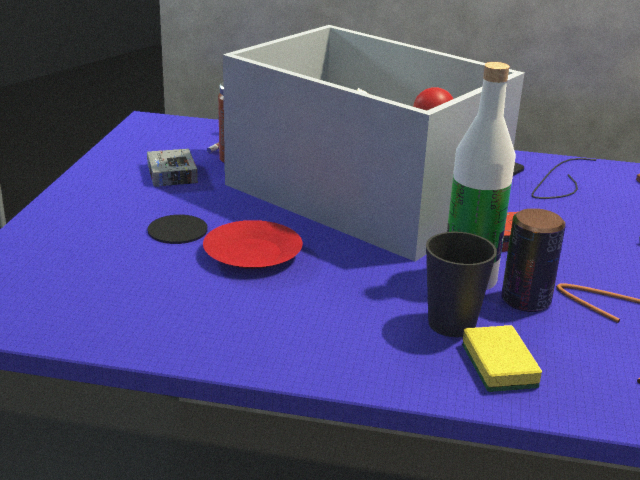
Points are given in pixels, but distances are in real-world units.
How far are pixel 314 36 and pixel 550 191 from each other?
47.7 centimetres

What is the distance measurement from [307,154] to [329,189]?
6.2cm

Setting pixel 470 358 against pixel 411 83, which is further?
pixel 411 83

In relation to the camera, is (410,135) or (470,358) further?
(410,135)

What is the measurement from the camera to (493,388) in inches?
39.95

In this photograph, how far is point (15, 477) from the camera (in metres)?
2.099

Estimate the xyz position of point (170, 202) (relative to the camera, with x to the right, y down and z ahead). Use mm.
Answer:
(-236, -59, 1422)

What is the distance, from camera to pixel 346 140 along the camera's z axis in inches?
50.56

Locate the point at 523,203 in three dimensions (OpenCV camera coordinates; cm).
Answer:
(33.1, -5.9, 146.5)

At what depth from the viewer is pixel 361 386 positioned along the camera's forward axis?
3.341 feet

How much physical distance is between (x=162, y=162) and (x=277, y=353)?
0.545m

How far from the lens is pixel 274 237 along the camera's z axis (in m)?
1.312

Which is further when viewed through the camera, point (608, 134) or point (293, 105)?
point (608, 134)

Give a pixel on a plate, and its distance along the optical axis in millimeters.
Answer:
(252, 244), 1300 millimeters

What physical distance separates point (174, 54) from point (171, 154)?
0.478 metres

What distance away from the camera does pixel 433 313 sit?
1111 millimetres

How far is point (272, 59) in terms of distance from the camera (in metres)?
1.462

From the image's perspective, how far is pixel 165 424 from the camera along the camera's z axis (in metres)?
2.285
